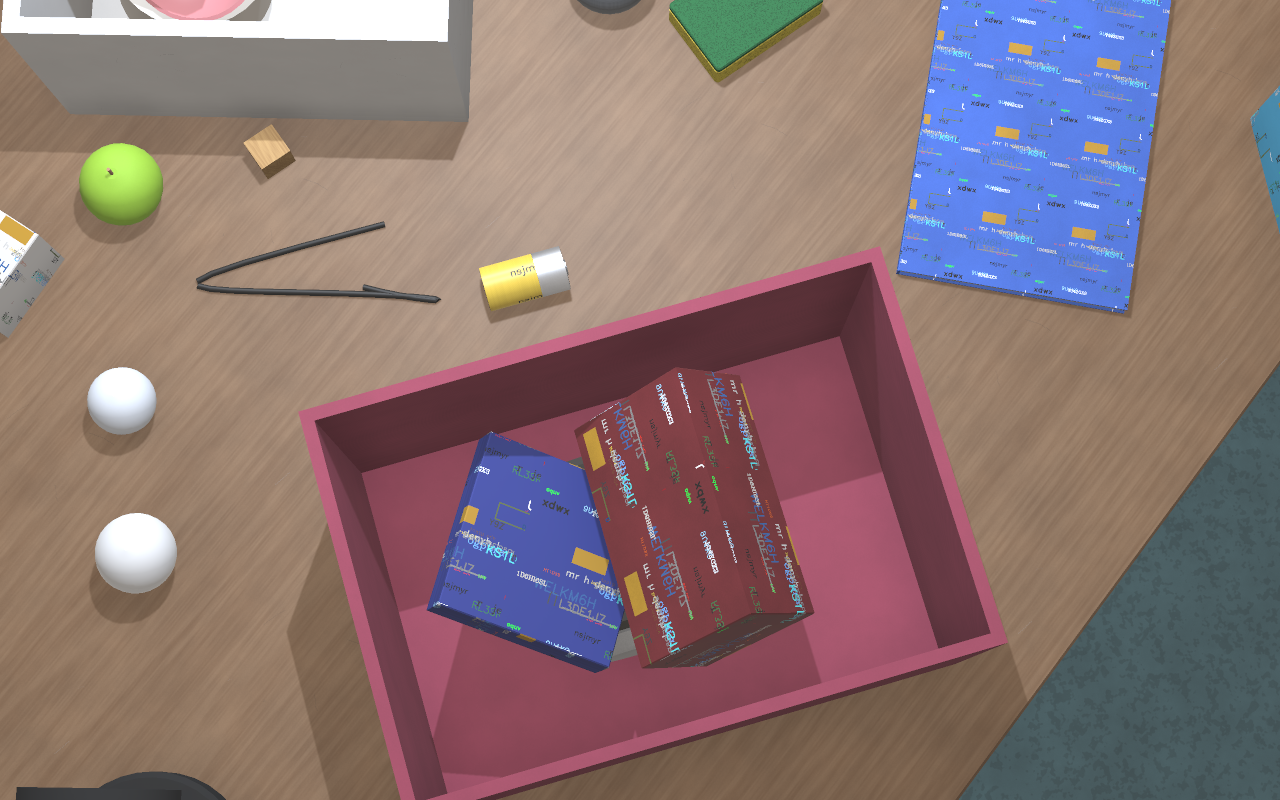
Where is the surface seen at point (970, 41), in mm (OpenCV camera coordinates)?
(248, -269, 1550)

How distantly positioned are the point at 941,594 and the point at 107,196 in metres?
0.657

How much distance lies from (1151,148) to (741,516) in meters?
0.482

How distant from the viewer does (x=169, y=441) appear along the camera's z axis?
1.507 meters

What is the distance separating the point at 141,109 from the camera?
5.048 ft

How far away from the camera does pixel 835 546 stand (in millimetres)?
1488

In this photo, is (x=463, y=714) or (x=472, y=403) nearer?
(x=472, y=403)

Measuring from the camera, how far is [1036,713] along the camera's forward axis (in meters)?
2.392

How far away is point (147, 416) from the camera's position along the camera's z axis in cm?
148.0

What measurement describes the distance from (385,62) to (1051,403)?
1.767 feet

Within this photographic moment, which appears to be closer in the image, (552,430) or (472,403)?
(472,403)

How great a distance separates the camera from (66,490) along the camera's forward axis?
1.500m

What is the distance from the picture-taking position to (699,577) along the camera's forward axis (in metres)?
1.290

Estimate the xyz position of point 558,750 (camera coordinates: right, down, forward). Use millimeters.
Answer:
(-58, 248, 1462)

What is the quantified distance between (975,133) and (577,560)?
1.490 feet

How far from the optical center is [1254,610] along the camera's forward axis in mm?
2414
